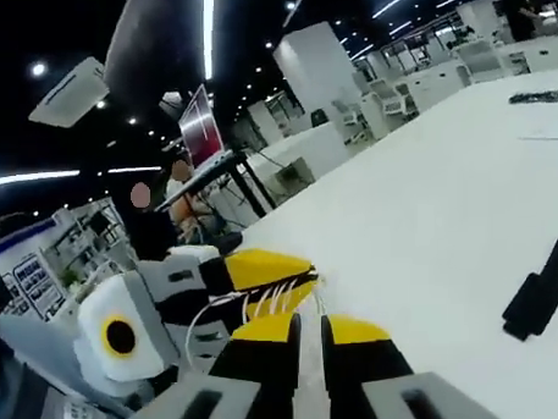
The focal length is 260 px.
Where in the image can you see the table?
(434, 219)

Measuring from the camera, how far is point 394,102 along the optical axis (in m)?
2.89

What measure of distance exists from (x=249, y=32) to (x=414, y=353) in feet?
15.77

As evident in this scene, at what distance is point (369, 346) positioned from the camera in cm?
8.2

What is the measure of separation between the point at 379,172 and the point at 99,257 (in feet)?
18.52

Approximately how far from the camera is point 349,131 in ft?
14.26

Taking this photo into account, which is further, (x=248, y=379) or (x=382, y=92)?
(x=382, y=92)

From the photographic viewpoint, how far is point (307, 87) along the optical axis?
4.45 metres

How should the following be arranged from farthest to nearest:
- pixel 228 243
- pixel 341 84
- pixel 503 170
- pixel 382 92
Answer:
pixel 341 84, pixel 382 92, pixel 228 243, pixel 503 170

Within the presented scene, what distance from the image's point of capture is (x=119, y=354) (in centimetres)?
12.8

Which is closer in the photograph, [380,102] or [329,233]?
[329,233]

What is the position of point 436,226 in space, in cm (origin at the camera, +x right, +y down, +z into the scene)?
(16.5, 1.9, 23.4)

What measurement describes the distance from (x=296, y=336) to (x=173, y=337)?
0.12 m

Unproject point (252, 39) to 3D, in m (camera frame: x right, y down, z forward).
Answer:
(-0.590, -3.127, 4.001)

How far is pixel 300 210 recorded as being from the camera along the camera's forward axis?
21.19 inches

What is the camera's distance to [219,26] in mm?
3087

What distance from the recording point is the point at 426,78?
2127mm

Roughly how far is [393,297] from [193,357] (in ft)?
0.55
